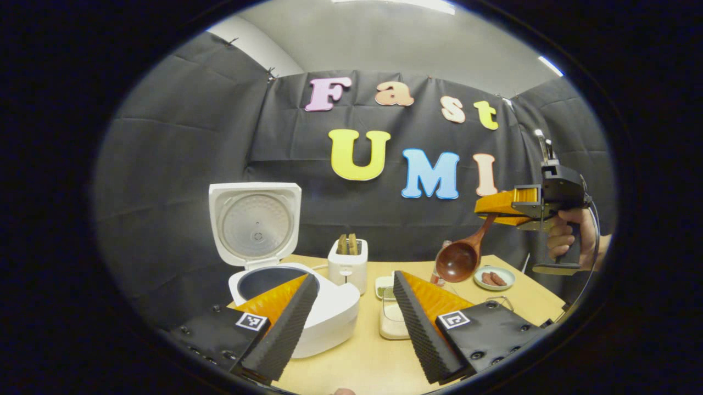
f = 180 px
Input: Which is closer to the camera if you compare the white rice cooker at (324, 321) and the white toaster at (347, 264)?
Output: The white rice cooker
Input: What's the depth to the spot at pixel (445, 130) in inches?
Output: ~35.5 inches
Input: Can you see whether the spot at pixel (236, 299) or the spot at pixel (270, 129) is farther from the camera?
Output: The spot at pixel (270, 129)
Input: Please identify which of the spot at pixel (266, 304) and the spot at pixel (431, 257) is nearest the camera.
Output: The spot at pixel (266, 304)
Input: How much extra depth does the spot at pixel (262, 95) have over the spot at pixel (350, 298) in inches?
Output: ~24.1 inches
Input: Between the white toaster at (347, 264) and the white rice cooker at (324, 321), how far is it in inches?
Output: ~12.5 inches
